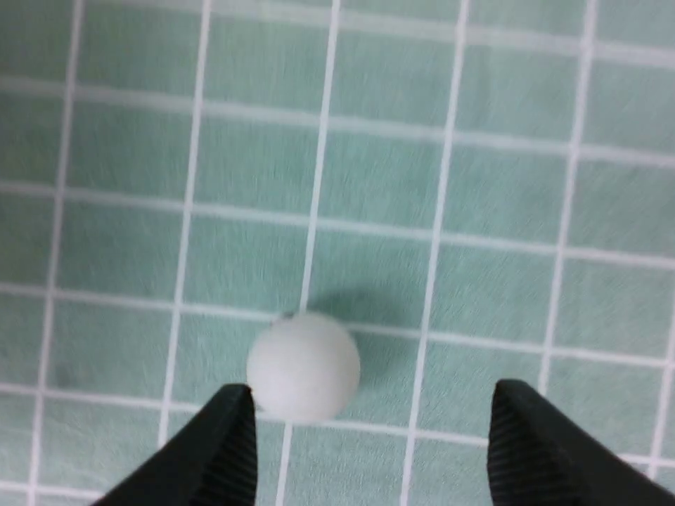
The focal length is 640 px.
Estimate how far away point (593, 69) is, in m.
0.250
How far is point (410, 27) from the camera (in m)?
0.248
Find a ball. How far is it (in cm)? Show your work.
Pixel: (303, 366)
Edge pixels: (246, 367), (360, 367)
Size in pixels = 360 - 246 = 114 px
True size ≈ 4.1 cm
Depth = focal length · true size / size in pixels = 640 · 4.1 / 114 = 23.0 cm
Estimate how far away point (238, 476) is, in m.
0.103
